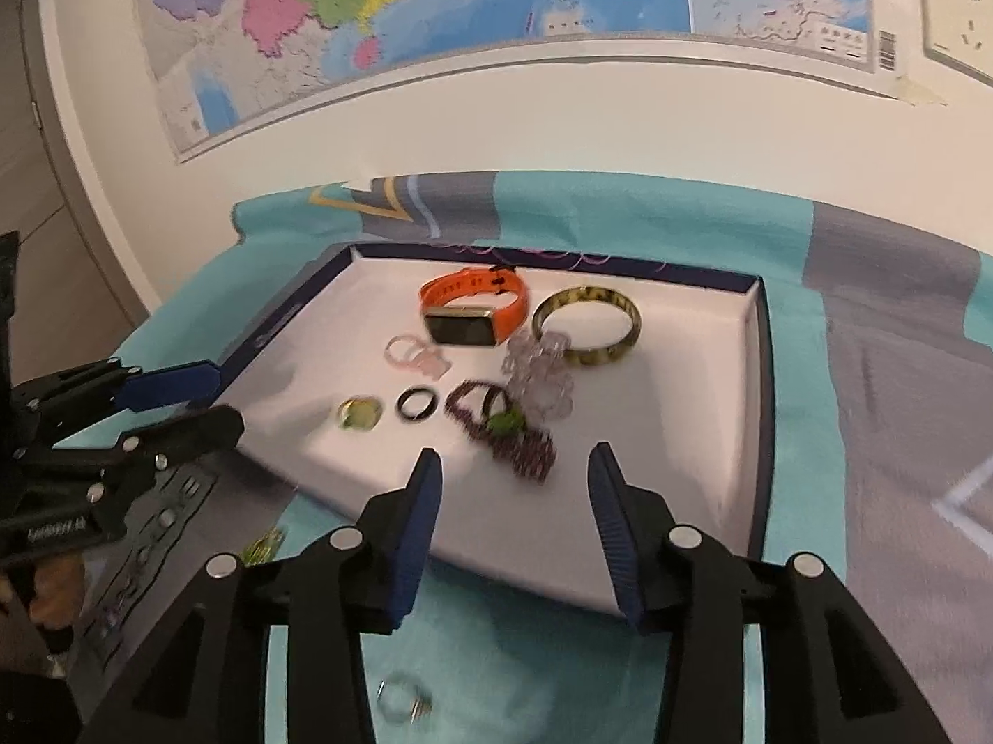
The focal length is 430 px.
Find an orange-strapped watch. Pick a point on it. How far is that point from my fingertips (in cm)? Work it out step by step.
Where the fingertips would meet: at (516, 470), depth ≈ 12.9 cm
Orange-strapped watch: at (454, 325), depth ≈ 23.9 cm
Ahead = object depth − fingertip depth = 23.9 − 12.9 = 11.0 cm
Right of the fingertips ≈ -3.4 cm
Down from the fingertips ≈ -5.2 cm
Straight-line distance = √(ahead² + right² + down²) = √(11.0² + (-3.4)² + (-5.2)²) = 12.6 cm
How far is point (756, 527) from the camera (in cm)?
12.1
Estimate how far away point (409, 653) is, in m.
0.13
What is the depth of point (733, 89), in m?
0.22
